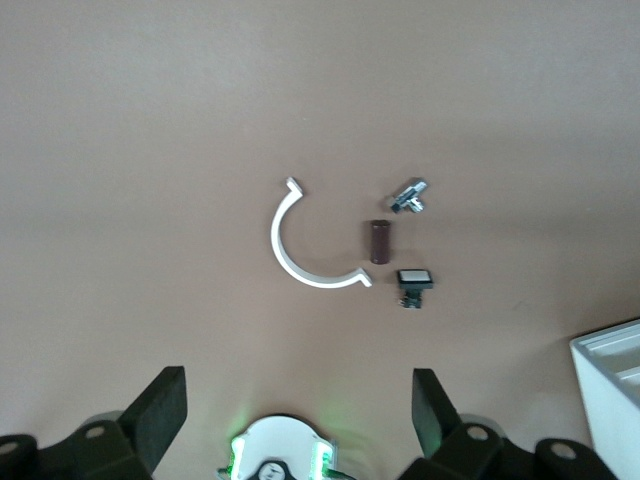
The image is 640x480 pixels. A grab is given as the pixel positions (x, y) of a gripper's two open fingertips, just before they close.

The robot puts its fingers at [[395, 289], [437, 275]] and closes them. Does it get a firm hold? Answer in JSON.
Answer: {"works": true}

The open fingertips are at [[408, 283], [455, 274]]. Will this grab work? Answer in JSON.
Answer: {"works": false, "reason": "finger_hits_object"}

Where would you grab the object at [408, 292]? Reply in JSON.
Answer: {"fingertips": [[388, 282], [436, 284]]}

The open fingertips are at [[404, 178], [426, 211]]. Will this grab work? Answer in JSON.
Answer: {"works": true}

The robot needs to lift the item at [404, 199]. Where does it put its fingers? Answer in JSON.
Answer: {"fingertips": [[398, 183], [420, 214]]}

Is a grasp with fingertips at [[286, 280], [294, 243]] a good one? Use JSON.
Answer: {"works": true}

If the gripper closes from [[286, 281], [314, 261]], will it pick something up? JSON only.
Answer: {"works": true}

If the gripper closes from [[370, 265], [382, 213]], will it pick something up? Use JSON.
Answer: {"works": true}

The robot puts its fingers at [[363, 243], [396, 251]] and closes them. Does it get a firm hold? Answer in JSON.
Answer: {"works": true}

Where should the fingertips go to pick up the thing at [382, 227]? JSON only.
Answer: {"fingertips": [[365, 240], [395, 240]]}

